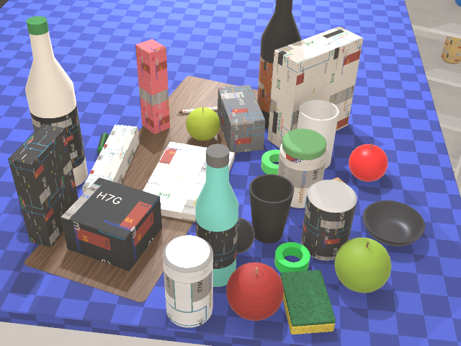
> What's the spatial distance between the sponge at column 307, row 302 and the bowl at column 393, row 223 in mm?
252 millimeters
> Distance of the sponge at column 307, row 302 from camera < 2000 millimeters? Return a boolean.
true
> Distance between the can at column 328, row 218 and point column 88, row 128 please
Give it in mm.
562 millimeters
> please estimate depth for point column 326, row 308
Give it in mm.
826 millimeters
